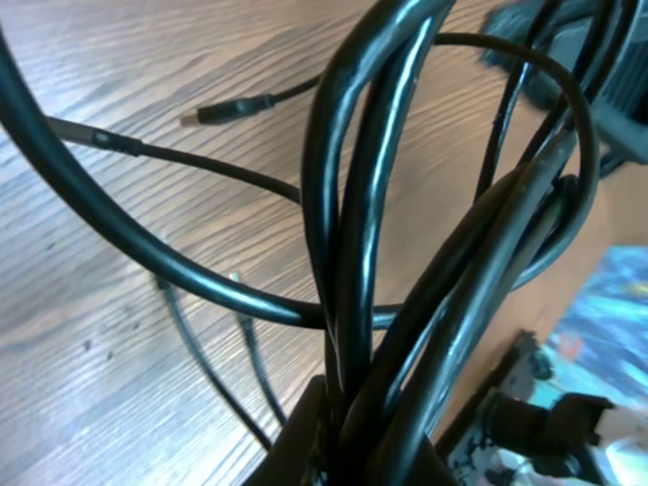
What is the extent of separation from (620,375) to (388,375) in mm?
1238

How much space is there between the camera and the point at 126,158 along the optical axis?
0.327 meters

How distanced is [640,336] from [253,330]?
0.986 meters

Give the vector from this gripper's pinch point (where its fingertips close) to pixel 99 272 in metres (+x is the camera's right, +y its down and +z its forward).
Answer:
(-0.162, -0.014, 0.222)

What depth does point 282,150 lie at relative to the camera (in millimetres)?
402

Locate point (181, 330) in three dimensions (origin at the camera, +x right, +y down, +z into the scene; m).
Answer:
(-0.109, 0.067, 0.350)

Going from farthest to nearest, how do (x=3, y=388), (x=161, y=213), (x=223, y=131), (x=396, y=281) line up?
(x=396, y=281) > (x=223, y=131) > (x=161, y=213) > (x=3, y=388)

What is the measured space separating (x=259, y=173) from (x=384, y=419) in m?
0.334

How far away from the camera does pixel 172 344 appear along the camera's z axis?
346mm

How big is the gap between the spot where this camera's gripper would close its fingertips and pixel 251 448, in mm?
330

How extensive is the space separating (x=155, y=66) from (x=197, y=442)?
0.292 metres

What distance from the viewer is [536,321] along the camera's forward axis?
0.671 meters

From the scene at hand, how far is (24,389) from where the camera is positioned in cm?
29.3

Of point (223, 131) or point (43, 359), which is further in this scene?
point (223, 131)

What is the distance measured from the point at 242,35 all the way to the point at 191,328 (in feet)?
0.812

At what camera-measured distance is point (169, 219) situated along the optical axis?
344 mm

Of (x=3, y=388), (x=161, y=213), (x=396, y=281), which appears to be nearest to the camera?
(x=3, y=388)

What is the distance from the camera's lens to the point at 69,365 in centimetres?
30.7

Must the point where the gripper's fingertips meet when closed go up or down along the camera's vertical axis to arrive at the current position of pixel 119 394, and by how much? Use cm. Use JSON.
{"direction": "down", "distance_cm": 7.4}

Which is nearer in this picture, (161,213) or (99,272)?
(99,272)

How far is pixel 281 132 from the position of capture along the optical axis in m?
0.401

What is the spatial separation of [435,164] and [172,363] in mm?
361

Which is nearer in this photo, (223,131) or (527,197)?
(527,197)

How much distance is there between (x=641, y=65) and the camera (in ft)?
0.494

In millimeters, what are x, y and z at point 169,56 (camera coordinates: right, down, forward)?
(-117, -143, 345)

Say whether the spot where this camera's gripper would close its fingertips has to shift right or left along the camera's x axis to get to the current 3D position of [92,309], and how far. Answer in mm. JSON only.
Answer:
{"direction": "left", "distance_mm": 166}

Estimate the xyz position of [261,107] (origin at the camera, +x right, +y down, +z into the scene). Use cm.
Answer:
(-5.4, -11.9, 38.9)
